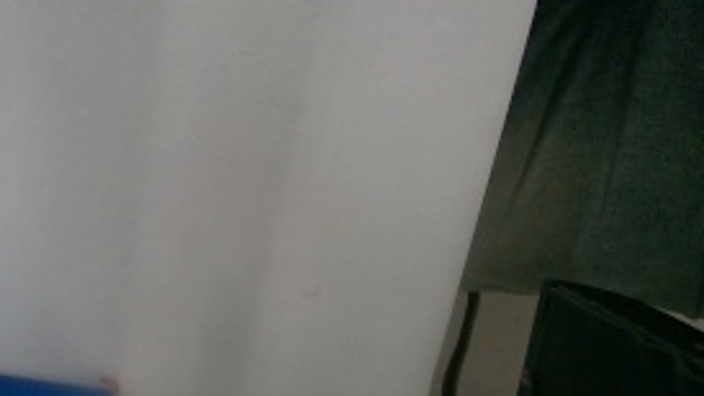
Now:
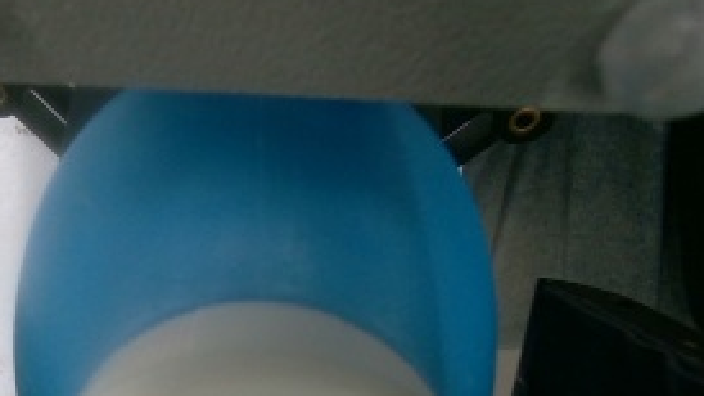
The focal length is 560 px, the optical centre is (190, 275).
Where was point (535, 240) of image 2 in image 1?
[577, 160]
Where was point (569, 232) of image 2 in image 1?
[618, 151]
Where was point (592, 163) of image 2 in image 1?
[662, 65]
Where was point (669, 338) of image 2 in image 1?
on the gripper
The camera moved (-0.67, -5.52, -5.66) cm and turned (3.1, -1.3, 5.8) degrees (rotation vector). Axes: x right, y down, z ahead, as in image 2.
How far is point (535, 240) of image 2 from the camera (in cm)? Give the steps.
In image 1: (577, 160)
Lens distortion: small
With the camera's turn undone = (577, 160) rotated by (-3.1, 1.3, -5.8) degrees = (579, 151)
Shift in y = 151 - 240 = -89 px
Pixels from centre = 151 - 275 = -124 px
Depth = (focal length × move down - pixels from centre × move ahead) / shift = (560 × (-5.52) - (-124) × (-5.66)) / (-89) = (-3091.2 - 701.84) / (-89) = -3793.04 / (-89) = 42.6 cm
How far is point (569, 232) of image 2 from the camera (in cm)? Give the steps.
In image 1: (618, 151)
Lens distortion: small
With the camera's turn undone = (618, 151) rotated by (-3.1, 1.3, -5.8) degrees = (619, 137)
Shift in y = 137 - 232 = -95 px
Pixels from centre = 137 - 275 = -138 px
Depth = (focal length × move down - pixels from centre × move ahead) / shift = (560 × (-5.52) - (-138) × (-5.66)) / (-95) = (-3091.2 - 781.08) / (-95) = -3872.28 / (-95) = 40.8 cm
